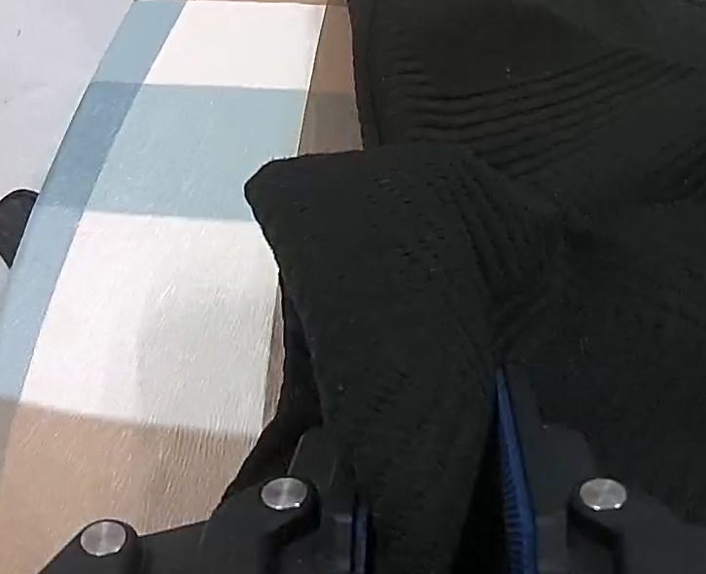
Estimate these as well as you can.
range to point <588, 192> ... 7 inches.
3D distance between point <187, 362> and point <54, 305> ... 2 inches.
point <218, 324> camera depth ... 7 inches.
depth of point <187, 362> ... 7 inches.
point <54, 305> distance to camera ... 7 inches.
